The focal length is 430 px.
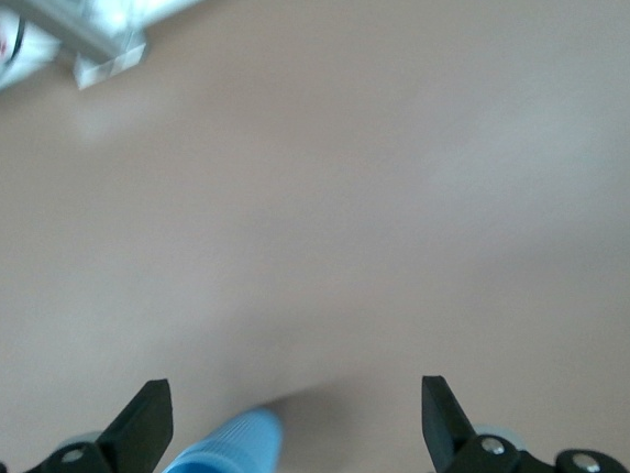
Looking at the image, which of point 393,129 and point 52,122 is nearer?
point 393,129

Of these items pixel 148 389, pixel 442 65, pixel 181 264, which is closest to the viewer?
pixel 148 389

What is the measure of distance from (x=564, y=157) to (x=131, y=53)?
17.39 inches

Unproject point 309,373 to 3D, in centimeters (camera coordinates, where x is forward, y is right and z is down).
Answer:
(42.8, -0.5, 13.7)

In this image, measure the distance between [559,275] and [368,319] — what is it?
0.180m

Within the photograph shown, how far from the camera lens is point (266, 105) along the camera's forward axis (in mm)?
432

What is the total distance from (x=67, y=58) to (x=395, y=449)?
537 millimetres

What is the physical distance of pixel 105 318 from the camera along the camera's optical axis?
46.6 centimetres

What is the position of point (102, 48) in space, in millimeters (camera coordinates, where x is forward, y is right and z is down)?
(414, -207, -183)

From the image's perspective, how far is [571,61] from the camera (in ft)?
1.247

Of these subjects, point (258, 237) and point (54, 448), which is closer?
point (258, 237)

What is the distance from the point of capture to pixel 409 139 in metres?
0.406

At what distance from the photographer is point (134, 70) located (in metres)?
0.455

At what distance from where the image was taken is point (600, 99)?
37.6cm

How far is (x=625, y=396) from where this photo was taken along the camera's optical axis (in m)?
0.372

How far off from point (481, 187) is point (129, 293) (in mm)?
377

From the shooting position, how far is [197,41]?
0.444 metres

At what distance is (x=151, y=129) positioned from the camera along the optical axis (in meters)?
0.454

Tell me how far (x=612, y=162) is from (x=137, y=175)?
466 mm

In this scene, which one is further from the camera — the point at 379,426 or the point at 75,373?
the point at 75,373

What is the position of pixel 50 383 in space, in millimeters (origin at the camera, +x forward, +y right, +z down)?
(477, -293, 163)

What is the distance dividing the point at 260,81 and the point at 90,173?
0.211 metres

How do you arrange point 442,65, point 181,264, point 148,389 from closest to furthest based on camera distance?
point 148,389 → point 442,65 → point 181,264
